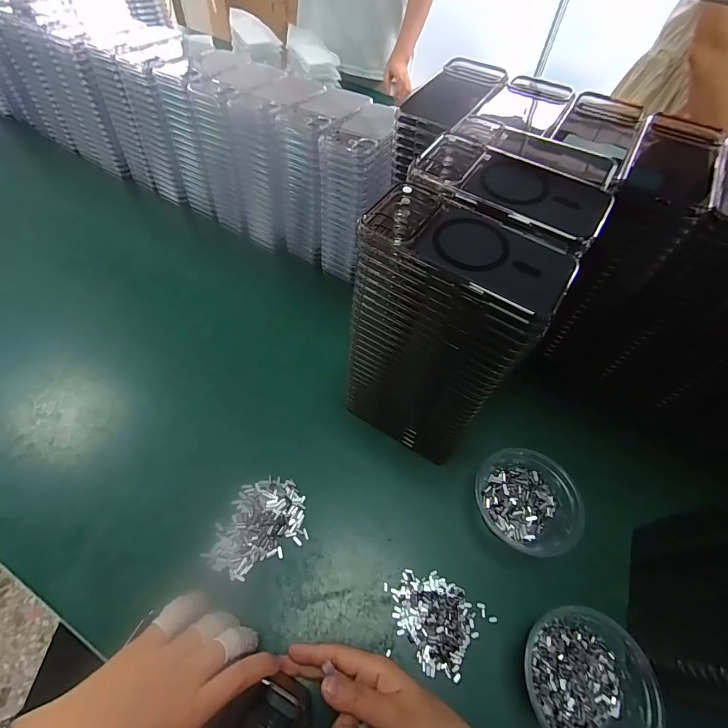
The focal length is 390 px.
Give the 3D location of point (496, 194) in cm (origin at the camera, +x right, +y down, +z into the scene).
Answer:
(10.3, -13.1, 30.4)

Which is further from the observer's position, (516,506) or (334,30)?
(334,30)

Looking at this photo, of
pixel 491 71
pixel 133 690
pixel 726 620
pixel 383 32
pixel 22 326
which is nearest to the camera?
pixel 133 690

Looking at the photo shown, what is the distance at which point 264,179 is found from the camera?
0.61 meters

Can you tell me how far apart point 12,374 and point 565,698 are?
2.398ft

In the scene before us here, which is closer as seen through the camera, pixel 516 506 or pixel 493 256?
pixel 493 256

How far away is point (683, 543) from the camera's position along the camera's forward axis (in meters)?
0.40

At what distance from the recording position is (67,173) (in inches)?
32.68

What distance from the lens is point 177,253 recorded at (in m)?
0.71

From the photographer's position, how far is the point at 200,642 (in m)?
0.30

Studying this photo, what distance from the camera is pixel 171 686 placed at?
274mm

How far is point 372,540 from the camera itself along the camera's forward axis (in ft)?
1.42

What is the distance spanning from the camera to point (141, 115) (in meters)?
0.65

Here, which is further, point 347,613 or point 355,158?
point 355,158

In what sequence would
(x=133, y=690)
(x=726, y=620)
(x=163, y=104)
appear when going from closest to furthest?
1. (x=133, y=690)
2. (x=726, y=620)
3. (x=163, y=104)

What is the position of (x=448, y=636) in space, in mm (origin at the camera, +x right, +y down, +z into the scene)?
(83, 266, 383)

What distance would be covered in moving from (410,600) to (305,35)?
1.28 meters

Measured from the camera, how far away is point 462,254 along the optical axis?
273 millimetres

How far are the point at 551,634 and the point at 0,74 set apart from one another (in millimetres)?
1327

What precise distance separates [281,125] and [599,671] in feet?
2.35

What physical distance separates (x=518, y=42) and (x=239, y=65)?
111.0cm

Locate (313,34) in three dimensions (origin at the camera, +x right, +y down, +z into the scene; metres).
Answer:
(-0.132, -0.861, 1.022)

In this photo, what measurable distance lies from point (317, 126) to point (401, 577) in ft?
1.81
